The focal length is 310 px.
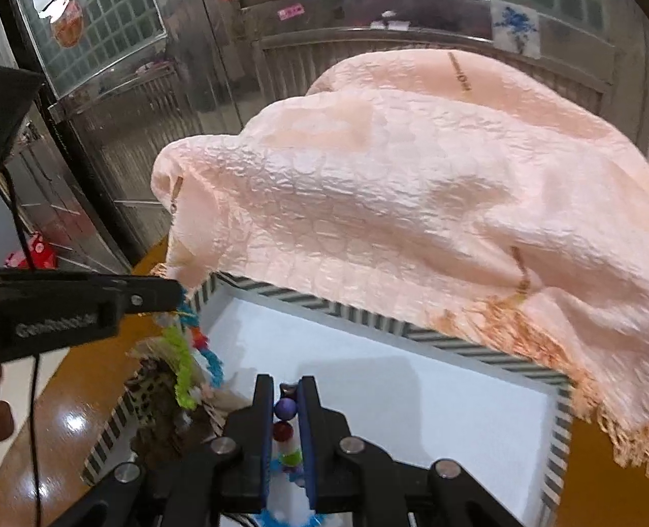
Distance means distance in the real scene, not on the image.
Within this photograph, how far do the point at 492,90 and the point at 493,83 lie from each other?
0.010 meters

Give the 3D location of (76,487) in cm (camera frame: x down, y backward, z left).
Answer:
(20.4, -16.0, 22.6)

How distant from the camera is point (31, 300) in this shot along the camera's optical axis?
57mm

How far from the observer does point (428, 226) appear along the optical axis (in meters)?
0.242

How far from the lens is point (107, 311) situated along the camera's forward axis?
0.293 feet

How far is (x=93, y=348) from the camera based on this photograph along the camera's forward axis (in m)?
0.276

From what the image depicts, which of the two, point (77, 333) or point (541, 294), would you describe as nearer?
point (77, 333)

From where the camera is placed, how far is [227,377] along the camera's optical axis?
23.8 cm

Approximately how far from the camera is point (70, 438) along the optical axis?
19.6 centimetres

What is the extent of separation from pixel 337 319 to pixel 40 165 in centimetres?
138.0

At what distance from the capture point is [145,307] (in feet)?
0.452

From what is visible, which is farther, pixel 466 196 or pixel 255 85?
pixel 255 85

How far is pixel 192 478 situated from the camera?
0.173 ft

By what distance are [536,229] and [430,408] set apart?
17.1cm

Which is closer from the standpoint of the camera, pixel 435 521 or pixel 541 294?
pixel 435 521

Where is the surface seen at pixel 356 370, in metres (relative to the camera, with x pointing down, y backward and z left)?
(0.084, -0.235, -0.026)

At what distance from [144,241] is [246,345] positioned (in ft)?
3.876

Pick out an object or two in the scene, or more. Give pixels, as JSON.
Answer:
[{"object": "multicoloured bead bracelet", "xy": [287, 432]}]
